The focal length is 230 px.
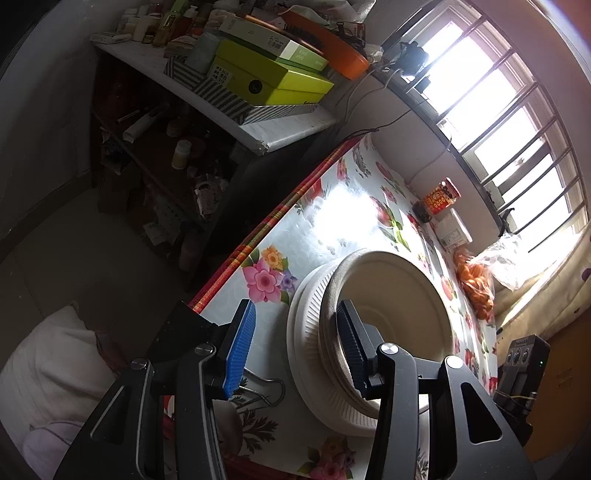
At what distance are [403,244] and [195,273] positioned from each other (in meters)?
0.606

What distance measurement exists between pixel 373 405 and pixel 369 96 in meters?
0.766

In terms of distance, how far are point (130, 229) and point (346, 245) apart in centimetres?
83.0

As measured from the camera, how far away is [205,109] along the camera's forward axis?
29.6cm

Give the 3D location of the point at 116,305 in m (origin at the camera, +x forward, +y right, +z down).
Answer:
(0.561, -0.586, 0.190)

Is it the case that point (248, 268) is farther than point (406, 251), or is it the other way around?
point (406, 251)

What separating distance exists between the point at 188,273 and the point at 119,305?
0.282 metres

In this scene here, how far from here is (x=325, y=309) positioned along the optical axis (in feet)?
0.408

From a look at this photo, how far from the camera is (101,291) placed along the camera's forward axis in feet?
1.809

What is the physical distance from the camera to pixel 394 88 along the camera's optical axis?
0.536 meters

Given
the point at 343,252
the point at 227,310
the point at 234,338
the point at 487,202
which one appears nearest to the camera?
the point at 234,338

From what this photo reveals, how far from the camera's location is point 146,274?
677mm

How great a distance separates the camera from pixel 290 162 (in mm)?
598

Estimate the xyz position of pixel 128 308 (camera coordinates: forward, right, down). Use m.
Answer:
(0.583, -0.545, 0.200)

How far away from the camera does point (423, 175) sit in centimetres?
65.3

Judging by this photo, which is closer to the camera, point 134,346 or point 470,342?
point 470,342

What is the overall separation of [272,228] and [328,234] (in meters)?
0.084

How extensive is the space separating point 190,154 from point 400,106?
646 millimetres

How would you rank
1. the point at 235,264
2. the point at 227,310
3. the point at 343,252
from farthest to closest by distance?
the point at 343,252 > the point at 235,264 > the point at 227,310

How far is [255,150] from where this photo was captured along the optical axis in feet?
1.022

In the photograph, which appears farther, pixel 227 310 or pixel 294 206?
pixel 294 206

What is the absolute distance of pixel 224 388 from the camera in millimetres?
66

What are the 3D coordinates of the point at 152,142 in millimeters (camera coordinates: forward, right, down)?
(523, -417, -311)
